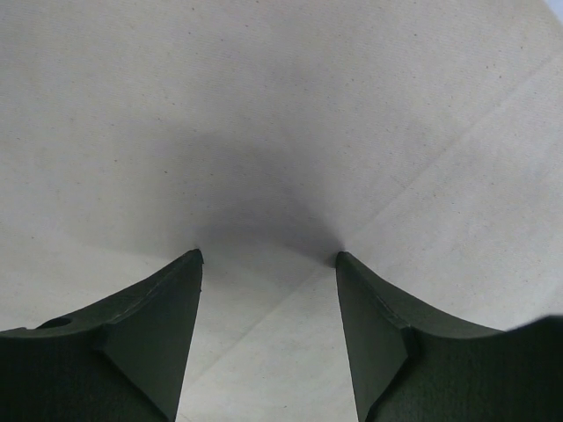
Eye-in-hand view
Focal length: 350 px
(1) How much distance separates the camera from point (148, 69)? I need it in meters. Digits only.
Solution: 0.122
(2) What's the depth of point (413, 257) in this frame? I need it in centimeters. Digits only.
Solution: 15.0
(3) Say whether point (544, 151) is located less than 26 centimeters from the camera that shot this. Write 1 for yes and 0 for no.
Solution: 1
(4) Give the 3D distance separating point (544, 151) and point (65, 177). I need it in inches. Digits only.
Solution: 7.5
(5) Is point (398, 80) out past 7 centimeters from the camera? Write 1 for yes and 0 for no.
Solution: 1
